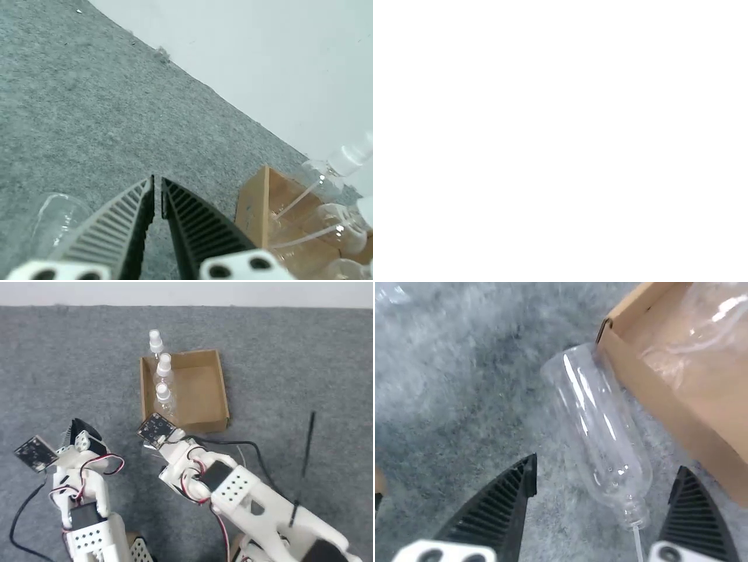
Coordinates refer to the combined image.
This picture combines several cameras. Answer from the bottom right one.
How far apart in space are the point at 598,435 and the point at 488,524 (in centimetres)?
11.1

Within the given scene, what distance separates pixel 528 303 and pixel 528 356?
0.043 meters

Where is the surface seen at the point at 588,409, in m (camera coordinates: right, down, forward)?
(0.021, -0.009, 0.185)

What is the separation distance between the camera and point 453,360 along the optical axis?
19.9 centimetres

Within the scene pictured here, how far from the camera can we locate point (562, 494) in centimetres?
18.1

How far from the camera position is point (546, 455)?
0.186 metres

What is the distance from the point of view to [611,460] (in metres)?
0.182

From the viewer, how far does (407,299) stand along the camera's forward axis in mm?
204

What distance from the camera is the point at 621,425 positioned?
0.185 m

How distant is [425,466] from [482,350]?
0.307 feet

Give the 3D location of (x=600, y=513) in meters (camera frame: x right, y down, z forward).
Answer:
(0.028, 0.062, 0.180)

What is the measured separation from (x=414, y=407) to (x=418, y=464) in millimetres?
42

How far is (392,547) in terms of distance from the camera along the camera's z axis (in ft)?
0.579

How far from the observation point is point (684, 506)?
0.095 metres
